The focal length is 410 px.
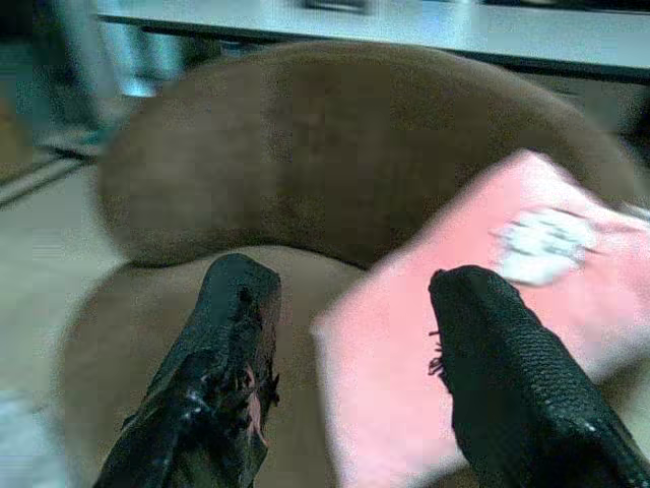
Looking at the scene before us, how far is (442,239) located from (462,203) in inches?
2.00

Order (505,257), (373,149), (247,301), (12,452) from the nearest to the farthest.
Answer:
(247,301) < (505,257) < (12,452) < (373,149)

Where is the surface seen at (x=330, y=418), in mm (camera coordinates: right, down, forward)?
(4, 192, 439)

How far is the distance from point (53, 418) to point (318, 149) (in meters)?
0.531

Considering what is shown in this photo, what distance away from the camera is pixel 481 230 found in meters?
0.400

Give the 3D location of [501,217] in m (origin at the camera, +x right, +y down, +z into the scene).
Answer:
(0.167, -0.022, 0.392)

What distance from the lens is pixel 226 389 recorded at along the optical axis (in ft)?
0.200

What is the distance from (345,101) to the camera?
2.154 feet

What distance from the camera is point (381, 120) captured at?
636 mm

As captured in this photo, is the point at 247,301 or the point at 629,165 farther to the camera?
the point at 629,165

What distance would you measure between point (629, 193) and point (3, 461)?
758 mm

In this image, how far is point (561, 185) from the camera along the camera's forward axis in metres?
0.380

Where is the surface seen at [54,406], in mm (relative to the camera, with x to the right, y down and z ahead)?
(-350, 213, 521)

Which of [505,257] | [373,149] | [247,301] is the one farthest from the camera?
[373,149]

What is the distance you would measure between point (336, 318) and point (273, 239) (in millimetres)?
337

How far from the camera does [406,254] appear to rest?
468 mm

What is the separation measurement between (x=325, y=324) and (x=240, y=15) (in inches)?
28.83

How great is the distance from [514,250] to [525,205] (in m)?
0.059

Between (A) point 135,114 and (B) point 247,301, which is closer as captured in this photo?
(B) point 247,301

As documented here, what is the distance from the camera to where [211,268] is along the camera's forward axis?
0.088 metres

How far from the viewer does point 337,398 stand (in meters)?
0.440

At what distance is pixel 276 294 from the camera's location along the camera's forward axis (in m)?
0.097

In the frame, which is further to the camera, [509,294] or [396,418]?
[396,418]
